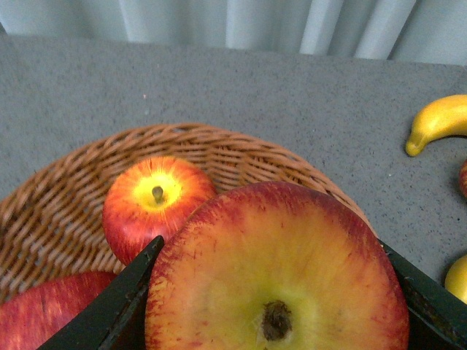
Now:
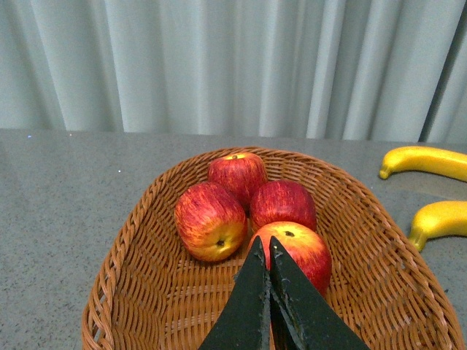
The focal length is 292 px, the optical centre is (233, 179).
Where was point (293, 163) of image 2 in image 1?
[263, 168]
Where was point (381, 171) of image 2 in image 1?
[410, 144]
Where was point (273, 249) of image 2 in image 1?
on the gripper
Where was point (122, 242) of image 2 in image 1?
out of view
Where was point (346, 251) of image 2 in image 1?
out of view
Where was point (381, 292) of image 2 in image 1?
out of view
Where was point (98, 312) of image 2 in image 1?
out of view
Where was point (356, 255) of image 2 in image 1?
out of view
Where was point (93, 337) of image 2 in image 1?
out of view
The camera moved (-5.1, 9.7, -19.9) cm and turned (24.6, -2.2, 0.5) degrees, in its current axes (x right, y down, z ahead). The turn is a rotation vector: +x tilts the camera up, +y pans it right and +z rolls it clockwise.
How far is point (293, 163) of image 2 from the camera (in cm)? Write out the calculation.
In image 1: (263, 168)
Lens distortion: small
Corrected for the turn = (263, 168) rotated by (-24.6, 2.2, -0.5) degrees = (278, 300)
Parallax in y = 300 - 163 = 137 px
Pixels from centre = 300 - 179 = 121 px
Depth = (focal length × move down - pixels from centre × move ahead) / parallax = (292 × 9.7 - 121 × (-19.9)) / 137 = (2832.4 - (-2407.9)) / 137 = 5240.3 / 137 = 38.3 cm
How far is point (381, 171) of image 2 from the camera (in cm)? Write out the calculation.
In image 1: (410, 144)
Lens distortion: small
Corrected for the turn = (410, 144) rotated by (-24.6, 2.2, -0.5) degrees = (434, 272)
Parallax in y = 272 - 171 = 101 px
Pixels from centre = 272 - 179 = 93 px
Depth = (focal length × move down - pixels from centre × move ahead) / parallax = (292 × 9.7 - 93 × (-19.9)) / 101 = (2832.4 - (-1850.7)) / 101 = 4683.1 / 101 = 46.4 cm
